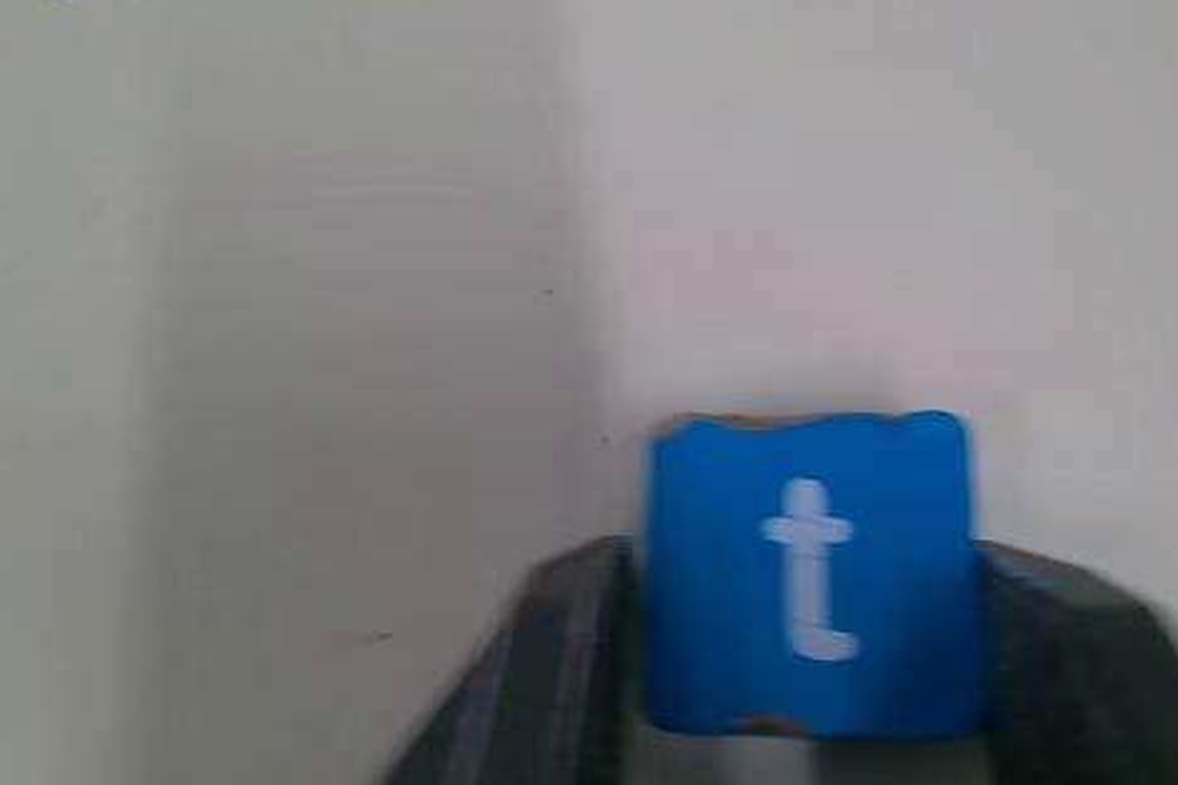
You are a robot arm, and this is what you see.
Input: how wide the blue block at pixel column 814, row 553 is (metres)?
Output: Edge to edge, the blue block at pixel column 814, row 553 spans 0.031m.
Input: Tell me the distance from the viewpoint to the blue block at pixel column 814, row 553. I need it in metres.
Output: In camera coordinates, the blue block at pixel column 814, row 553 has a depth of 0.094m.
